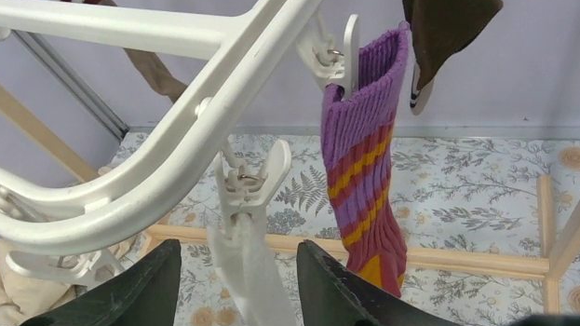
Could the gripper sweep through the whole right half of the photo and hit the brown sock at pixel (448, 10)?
Yes
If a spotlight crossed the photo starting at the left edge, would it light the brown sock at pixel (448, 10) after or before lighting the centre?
After
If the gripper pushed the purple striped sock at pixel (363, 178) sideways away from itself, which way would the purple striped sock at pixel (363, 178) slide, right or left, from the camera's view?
Right
